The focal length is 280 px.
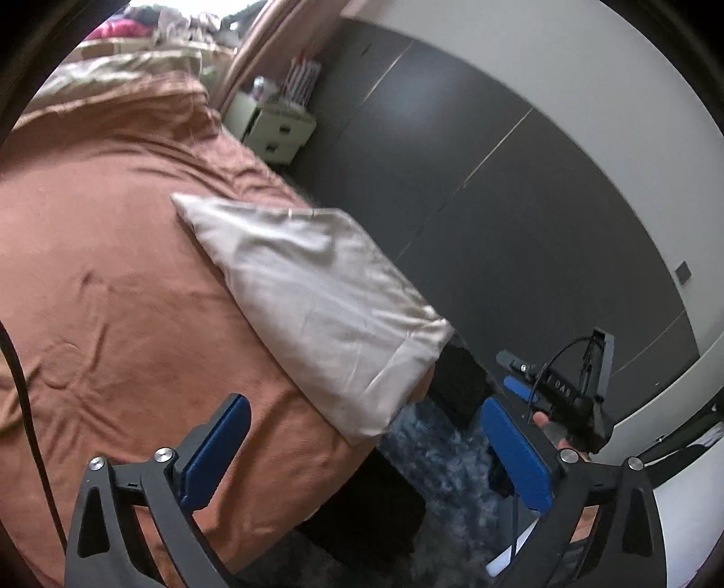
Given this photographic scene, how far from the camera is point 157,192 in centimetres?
34.3

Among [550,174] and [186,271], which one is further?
[550,174]

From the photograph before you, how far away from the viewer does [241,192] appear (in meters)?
0.465

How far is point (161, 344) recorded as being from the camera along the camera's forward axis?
0.232 meters

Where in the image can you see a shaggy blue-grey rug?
[435, 457]

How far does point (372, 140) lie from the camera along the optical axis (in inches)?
47.21

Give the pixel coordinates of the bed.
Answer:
(113, 317)

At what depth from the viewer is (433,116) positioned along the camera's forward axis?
1016 mm

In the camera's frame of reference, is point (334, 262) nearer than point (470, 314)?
Yes

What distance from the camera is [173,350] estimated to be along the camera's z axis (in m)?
0.238

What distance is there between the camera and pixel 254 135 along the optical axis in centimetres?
107.8

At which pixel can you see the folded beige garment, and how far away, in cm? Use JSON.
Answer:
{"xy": [317, 312], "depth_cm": 33.0}

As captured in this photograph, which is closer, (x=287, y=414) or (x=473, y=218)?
(x=287, y=414)

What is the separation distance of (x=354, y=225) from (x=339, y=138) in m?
1.100

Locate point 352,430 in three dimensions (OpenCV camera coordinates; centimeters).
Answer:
(-1.1, 12.4, 27.9)

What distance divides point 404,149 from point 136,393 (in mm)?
1335

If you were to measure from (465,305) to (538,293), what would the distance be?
350mm

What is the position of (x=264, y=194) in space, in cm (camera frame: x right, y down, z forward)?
(-19.8, -23.9, 50.1)

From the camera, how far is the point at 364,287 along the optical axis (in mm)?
443

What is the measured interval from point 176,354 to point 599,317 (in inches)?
55.31
